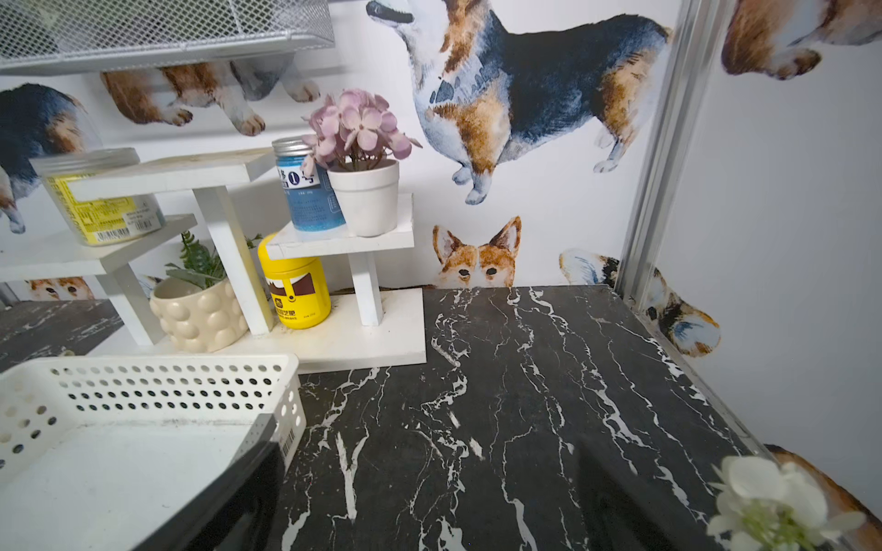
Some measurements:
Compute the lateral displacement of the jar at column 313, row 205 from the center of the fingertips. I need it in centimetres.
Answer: 12.0 cm left
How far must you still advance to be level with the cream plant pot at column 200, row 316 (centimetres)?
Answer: 25.8 cm
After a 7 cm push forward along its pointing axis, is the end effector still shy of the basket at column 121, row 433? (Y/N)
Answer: Y
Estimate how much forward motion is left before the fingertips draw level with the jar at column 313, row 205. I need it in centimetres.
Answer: 25.3 cm
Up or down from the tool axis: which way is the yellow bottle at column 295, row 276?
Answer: down
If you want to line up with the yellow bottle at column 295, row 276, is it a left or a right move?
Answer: left
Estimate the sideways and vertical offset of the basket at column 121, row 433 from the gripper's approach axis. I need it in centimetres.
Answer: 32.8 cm left, 19.5 cm down
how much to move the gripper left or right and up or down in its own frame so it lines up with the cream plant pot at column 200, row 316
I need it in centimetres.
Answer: 28.4 cm left, 12.1 cm down
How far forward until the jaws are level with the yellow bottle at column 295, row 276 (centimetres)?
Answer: 29.1 cm
